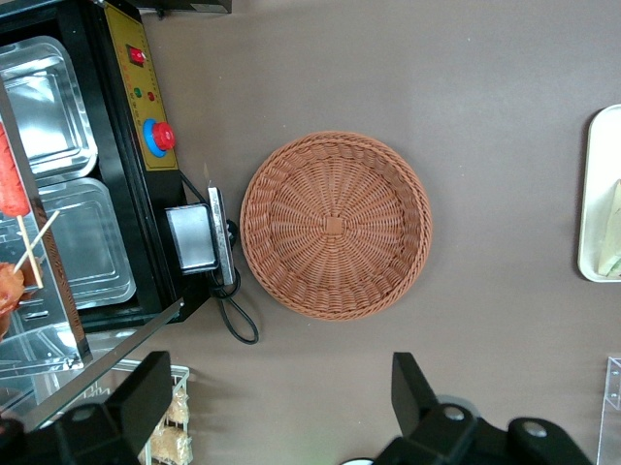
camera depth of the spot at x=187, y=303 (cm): 57.9
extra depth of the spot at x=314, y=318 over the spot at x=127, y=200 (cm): 8.6
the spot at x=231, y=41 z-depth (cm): 58.8
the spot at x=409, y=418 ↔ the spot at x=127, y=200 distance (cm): 50.7
